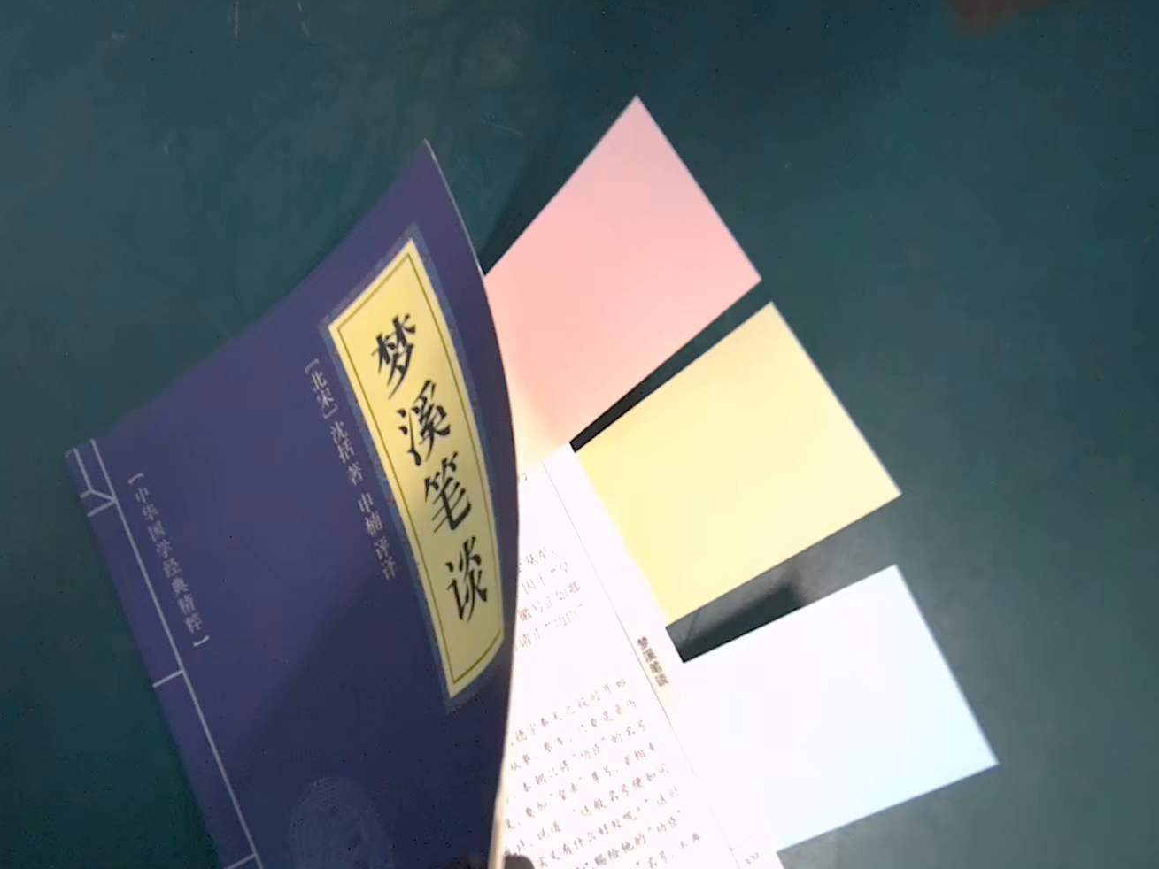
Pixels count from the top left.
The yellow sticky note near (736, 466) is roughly 74 mm across.
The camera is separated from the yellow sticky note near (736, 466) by 171 mm.
